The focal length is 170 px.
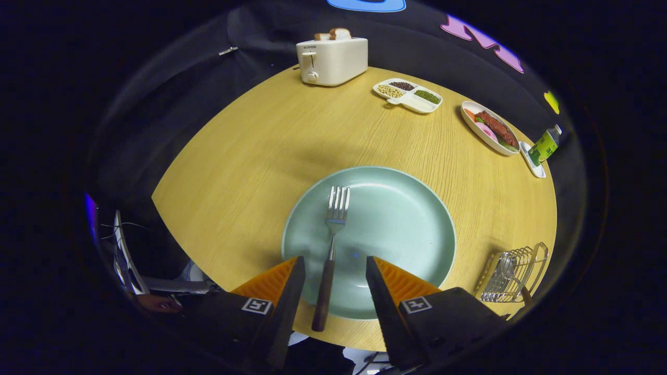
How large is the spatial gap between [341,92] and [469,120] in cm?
31.7

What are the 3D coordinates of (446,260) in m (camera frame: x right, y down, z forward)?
(0.130, 0.091, 0.160)

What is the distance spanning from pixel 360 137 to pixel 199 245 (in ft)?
1.118

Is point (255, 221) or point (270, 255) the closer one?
point (270, 255)

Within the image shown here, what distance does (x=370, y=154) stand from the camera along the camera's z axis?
25.5cm

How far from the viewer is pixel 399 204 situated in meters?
0.209

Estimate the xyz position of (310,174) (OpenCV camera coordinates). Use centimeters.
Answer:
(-3.9, -3.3, 24.2)

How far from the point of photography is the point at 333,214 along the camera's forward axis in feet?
0.662

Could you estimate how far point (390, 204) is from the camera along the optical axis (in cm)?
21.0

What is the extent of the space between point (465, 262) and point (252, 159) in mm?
382

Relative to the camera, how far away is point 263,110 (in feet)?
1.094

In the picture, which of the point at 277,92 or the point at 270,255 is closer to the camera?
the point at 270,255

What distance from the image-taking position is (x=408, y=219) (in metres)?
0.200

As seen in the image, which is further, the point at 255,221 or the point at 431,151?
the point at 431,151

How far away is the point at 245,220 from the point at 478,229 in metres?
0.343

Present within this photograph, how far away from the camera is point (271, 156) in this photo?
26.2 centimetres

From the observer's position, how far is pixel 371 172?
217 millimetres

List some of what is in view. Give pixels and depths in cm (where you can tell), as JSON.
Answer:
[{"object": "white toaster", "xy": [332, 60]}, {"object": "fork", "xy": [330, 260], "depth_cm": 16.5}, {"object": "green bottle", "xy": [544, 146]}, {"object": "wire cutlery holder", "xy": [513, 273]}, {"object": "pale green plate", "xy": [396, 219], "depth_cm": 20.2}]
